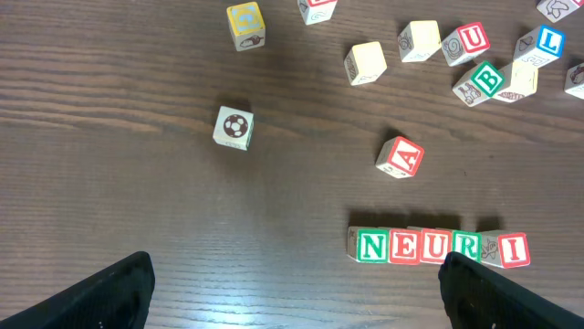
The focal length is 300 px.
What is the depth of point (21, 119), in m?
0.272
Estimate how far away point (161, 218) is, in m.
0.276
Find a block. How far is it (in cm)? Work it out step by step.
Position in the image: (244, 14)
Opposite edges: (230, 30), (262, 22)
Size in the image = sqrt((262 - 230)^2 + (30 - 22)^2) = 33 px
Actual size ≈ 3.2 cm
Depth = focal length * actual size / size in the image = 300 * 3.2 / 33 = 29.1 cm
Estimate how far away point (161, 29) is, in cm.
29.9
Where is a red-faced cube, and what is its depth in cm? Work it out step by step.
Position in the image: (404, 238)
Opposite edges: (404, 264), (405, 229)
Size in the image = sqrt((405 - 404)^2 + (264 - 229)^2) = 35 px
Actual size ≈ 3.1 cm
Depth = focal length * actual size / size in the image = 300 * 3.1 / 35 = 26.6 cm
